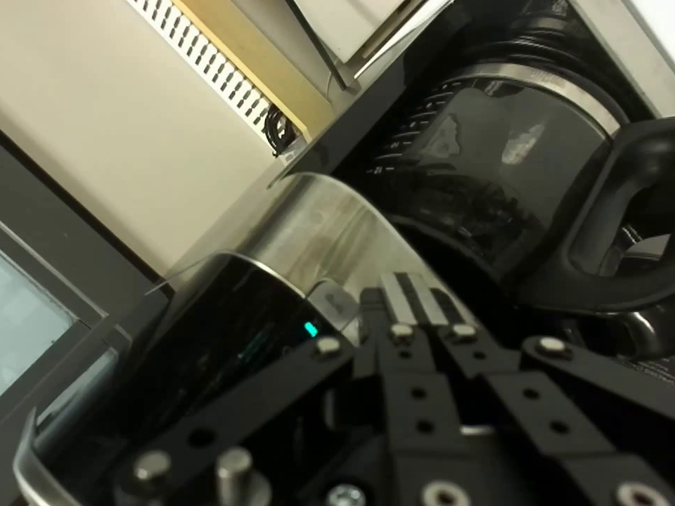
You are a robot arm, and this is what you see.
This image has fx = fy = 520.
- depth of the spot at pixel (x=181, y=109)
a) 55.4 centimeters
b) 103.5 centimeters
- a)
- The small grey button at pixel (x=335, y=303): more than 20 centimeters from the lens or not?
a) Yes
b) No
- b)
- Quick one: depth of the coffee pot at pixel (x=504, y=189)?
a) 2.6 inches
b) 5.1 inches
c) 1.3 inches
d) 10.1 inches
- d)
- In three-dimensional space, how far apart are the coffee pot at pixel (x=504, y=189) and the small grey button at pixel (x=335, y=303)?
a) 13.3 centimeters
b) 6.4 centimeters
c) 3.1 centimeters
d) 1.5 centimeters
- a)
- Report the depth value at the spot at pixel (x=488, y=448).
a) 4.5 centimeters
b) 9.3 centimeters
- b)
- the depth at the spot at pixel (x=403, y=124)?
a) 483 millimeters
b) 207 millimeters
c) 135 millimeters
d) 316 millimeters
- d)
